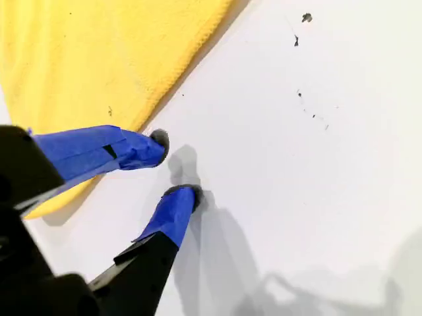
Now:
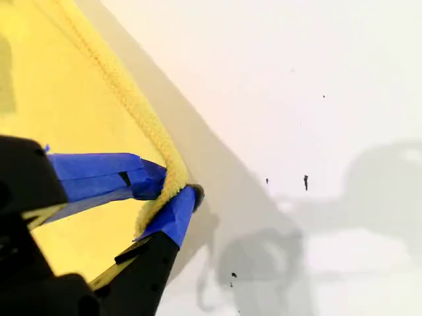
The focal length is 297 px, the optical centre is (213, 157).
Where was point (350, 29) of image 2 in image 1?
out of view
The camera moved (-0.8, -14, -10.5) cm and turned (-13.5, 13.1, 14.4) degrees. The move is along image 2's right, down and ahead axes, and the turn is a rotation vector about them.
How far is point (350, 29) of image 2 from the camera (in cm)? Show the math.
In image 1: out of view, so can't triangulate
Depth by eye ~ 14.1 cm
